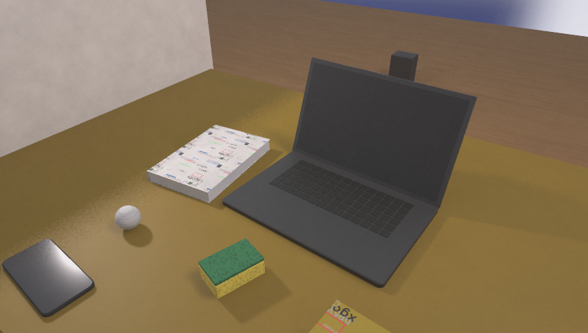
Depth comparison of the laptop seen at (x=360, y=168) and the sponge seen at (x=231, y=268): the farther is the laptop.
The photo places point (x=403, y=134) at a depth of seventy-eight centimetres.
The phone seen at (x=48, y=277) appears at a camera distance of sixty-three centimetres.
